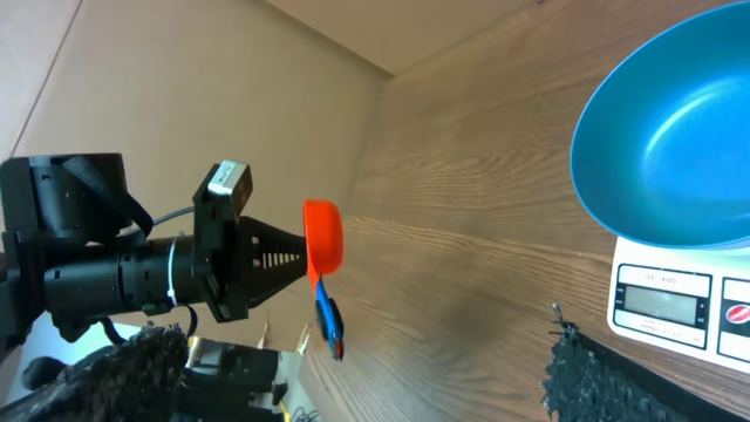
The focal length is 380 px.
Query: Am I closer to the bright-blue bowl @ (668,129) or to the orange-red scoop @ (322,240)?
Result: the orange-red scoop
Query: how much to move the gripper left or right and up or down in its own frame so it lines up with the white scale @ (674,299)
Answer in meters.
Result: 0.237 m to the right / 0.117 m down
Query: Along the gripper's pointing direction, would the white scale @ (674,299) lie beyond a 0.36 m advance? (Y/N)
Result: N
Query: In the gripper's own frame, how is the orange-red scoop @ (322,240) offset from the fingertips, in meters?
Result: 0.038 m to the left / 0.069 m down / 0.178 m forward
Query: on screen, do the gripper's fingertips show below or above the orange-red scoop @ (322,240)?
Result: below
